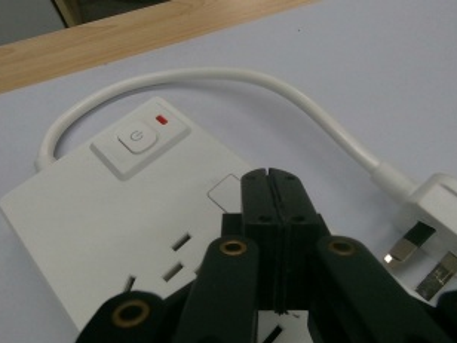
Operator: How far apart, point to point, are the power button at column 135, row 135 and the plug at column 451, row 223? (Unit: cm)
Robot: It comes to 12.8 cm.
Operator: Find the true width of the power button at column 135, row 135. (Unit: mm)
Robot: roughly 15 mm
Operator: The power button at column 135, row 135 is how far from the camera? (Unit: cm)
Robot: Maybe 14.3 cm.
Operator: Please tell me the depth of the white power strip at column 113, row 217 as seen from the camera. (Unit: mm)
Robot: Looks like 125 mm.
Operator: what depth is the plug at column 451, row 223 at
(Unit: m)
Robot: I'd estimate 0.110 m.
